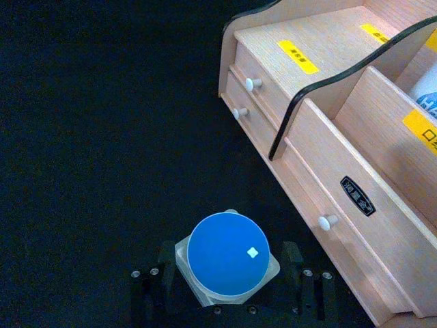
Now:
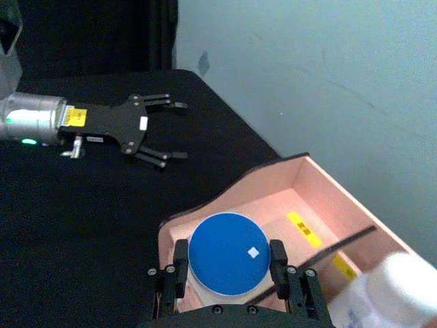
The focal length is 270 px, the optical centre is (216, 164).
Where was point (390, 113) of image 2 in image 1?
out of view
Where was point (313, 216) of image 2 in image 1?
[390, 29]
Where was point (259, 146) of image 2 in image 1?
out of view
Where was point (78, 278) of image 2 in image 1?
[137, 103]
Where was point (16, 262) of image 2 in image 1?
[75, 89]
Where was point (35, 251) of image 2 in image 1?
[90, 81]
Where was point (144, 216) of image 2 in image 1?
[193, 56]
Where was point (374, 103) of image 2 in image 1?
out of view
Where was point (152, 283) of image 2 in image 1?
on the gripper
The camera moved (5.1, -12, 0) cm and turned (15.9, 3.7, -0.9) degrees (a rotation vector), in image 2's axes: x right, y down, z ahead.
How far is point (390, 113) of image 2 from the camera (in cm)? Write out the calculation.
Same point in image 1: out of view, so can't triangulate
Depth by eye ≈ 34.0 cm
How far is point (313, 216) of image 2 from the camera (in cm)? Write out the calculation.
Same point in image 1: (390, 29)
Lens distortion: small
Corrected for the turn = (390, 29) rotated by (-15.9, -3.7, 0.9) degrees = (354, 118)
Disparity in y = 118 - 216 = -98 px
Pixels from centre = 118 - 164 = -46 px
Depth = (focal length · move down - pixels from centre · move ahead) / disparity = (270 · (-12) - (-46) · 0) / (-98) = (-3240 - 0) / (-98) = -3240 / (-98) = 33.1 cm
